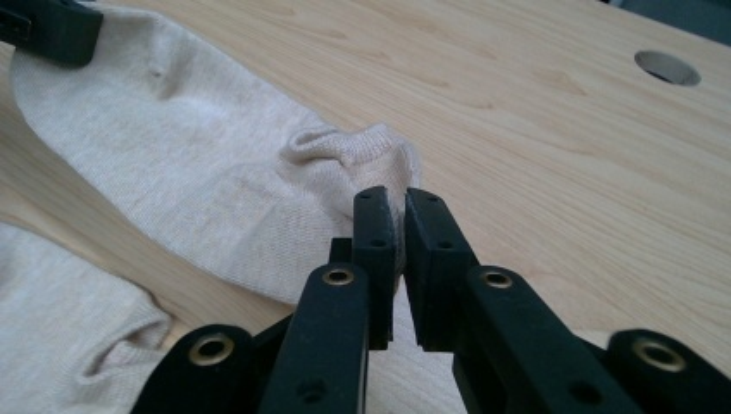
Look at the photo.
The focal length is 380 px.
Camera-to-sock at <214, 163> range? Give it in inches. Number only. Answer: 4.5
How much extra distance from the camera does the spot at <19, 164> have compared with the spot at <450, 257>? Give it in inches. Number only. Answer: 3.9
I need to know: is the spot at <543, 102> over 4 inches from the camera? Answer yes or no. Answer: yes
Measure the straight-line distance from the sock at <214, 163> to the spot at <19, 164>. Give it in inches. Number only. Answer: 5.1
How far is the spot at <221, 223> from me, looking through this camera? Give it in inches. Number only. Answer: 4.0
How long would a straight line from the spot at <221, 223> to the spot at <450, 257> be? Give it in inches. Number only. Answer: 2.5
